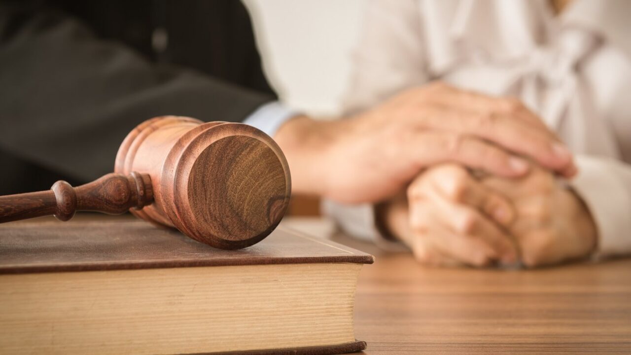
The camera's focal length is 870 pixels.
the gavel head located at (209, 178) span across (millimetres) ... 51
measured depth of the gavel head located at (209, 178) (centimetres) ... 36.5
